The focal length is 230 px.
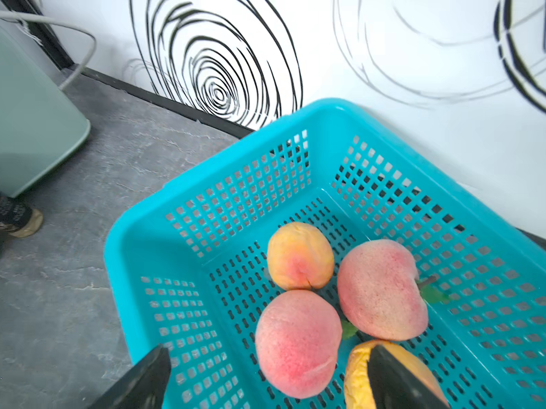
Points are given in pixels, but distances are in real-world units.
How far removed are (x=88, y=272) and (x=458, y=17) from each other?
464 millimetres

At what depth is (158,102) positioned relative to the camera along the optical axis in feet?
1.479

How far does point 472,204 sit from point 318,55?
0.721ft

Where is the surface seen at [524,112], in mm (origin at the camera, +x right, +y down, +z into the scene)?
(246, -84, 229)

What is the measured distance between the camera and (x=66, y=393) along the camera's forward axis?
22.5cm

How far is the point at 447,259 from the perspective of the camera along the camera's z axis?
0.213 metres

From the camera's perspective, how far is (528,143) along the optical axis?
244 millimetres

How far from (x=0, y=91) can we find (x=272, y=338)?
0.403 meters

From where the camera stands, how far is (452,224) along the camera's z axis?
196 mm

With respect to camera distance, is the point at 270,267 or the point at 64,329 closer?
the point at 270,267

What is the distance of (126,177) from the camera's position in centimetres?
34.5

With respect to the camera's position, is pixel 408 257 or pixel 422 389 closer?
pixel 422 389

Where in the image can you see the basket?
[195, 227]

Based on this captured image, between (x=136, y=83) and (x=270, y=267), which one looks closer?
(x=270, y=267)

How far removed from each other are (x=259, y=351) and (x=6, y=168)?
1.283 feet

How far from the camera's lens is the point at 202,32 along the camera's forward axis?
328 millimetres

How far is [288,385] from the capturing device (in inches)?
6.49

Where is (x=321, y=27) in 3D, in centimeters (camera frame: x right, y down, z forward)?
(5.4, -18.5, 25.6)
